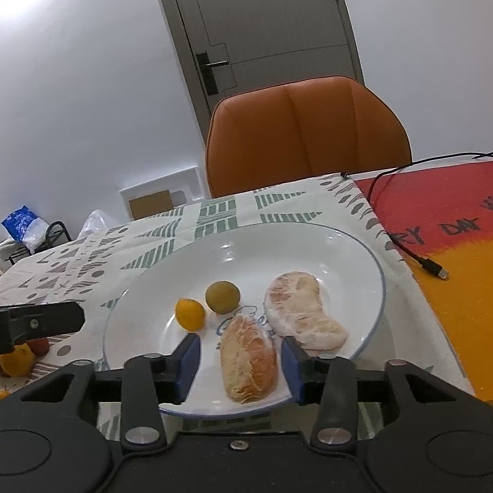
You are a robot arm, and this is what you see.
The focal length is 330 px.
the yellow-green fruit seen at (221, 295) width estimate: 1.1 inches
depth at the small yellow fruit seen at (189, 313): 9.9 inches
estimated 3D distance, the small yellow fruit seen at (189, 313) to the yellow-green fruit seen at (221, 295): 1.2 inches
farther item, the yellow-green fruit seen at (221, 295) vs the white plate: the white plate
